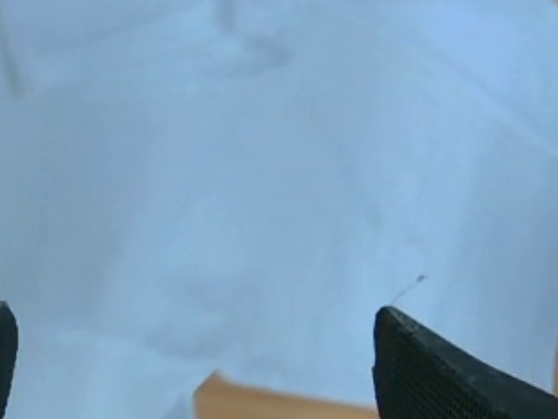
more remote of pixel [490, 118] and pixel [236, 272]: pixel [490, 118]
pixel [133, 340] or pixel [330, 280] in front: pixel [133, 340]
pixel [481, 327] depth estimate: 54 cm
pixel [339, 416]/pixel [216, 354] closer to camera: pixel [216, 354]
